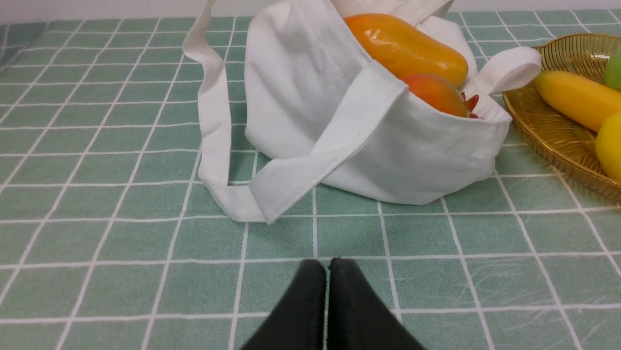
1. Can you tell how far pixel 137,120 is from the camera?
Estimated at 40.7 cm.
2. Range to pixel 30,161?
Around 36.6 cm.
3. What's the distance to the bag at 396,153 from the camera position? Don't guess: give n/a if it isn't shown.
The bag at 396,153 sits about 28.3 cm away.
